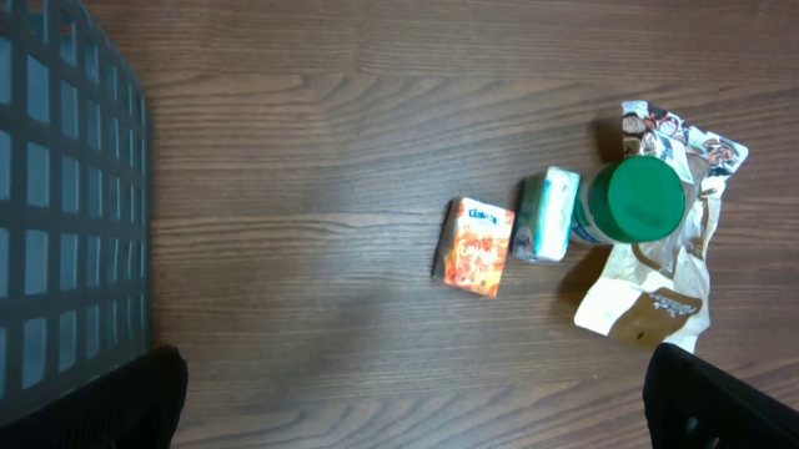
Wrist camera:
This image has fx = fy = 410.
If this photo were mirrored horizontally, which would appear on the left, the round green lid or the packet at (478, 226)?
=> The round green lid.
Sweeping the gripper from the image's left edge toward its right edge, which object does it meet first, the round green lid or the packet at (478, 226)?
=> The packet.
